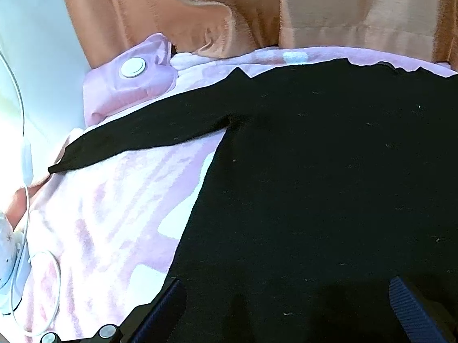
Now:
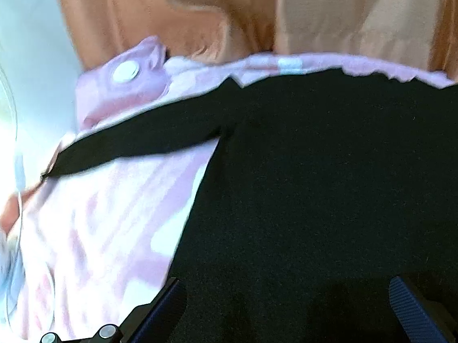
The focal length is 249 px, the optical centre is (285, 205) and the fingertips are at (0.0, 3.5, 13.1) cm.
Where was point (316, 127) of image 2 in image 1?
[323, 114]
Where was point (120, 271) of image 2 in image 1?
[128, 258]
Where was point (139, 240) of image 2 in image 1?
[147, 226]
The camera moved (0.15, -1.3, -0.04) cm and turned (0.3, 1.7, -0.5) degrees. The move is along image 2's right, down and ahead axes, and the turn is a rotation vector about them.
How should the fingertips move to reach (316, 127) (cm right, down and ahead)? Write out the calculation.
Match in image 1: (323, 114)
Lens distortion: too large to triangulate
Depth by eye ≈ 28.1 cm
Right of the camera ≈ 3.6 cm
Down from the camera ≈ -9.2 cm
From the fingertips = (right, down, depth) − fingertips = (3.6, -9.2, 28.1) − (0.0, 3.5, 13.1) = (3.6, -12.7, 15.0) cm
Is that point where the fingertips would close? no
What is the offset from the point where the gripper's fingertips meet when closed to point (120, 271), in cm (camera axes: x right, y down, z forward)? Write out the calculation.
Match in image 1: (128, 258)
Lens distortion: too large to triangulate
Depth by eye ≈ 17.9 cm
Right of the camera ≈ -14.6 cm
Down from the camera ≈ 5.8 cm
From the fingertips = (right, down, depth) − fingertips = (-14.6, 5.8, 17.9) − (0.0, 3.5, 13.1) = (-14.6, 2.3, 4.8) cm
Is that point where the fingertips would close? no
